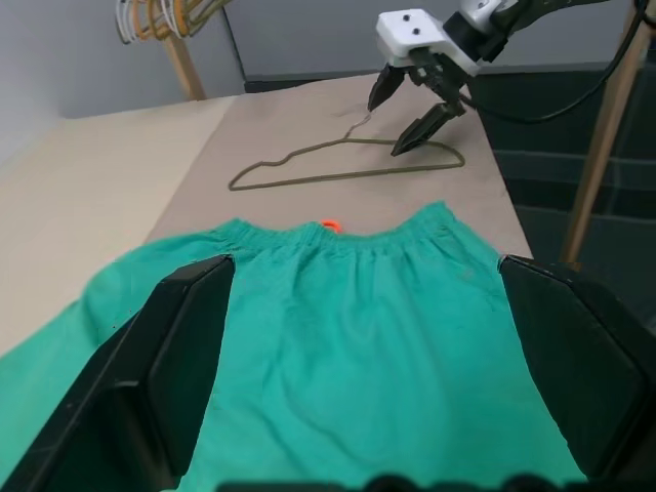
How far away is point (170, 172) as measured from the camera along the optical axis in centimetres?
54.5

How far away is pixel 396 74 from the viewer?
0.429 m

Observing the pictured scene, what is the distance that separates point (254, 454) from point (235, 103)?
0.602 m

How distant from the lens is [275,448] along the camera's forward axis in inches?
9.53

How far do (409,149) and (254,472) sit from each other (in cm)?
36.5

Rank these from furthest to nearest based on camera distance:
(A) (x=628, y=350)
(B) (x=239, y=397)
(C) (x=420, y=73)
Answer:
(C) (x=420, y=73) > (B) (x=239, y=397) > (A) (x=628, y=350)

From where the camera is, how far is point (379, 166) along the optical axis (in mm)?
461

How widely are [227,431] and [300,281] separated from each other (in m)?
0.124

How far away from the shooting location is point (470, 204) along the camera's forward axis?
381mm

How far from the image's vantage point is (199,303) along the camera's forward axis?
80mm

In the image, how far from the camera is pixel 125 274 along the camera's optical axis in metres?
0.362

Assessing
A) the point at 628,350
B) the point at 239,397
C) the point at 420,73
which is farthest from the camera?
the point at 420,73

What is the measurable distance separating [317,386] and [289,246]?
0.133 meters

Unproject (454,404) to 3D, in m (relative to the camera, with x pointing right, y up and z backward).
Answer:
(0.079, -0.095, -0.243)

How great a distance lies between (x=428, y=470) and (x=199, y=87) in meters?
0.768

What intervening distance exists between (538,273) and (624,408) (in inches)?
1.26

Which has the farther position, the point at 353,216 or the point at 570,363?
the point at 353,216

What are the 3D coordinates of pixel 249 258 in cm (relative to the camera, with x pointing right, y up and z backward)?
(-6.7, -1.0, -36.2)

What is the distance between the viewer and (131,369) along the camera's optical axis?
62mm

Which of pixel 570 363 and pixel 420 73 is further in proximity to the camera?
pixel 420 73

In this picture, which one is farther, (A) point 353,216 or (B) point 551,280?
(A) point 353,216

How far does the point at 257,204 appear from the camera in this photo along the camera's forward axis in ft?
1.475

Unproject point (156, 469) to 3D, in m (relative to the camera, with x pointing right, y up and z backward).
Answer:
(-0.029, -0.039, -0.069)
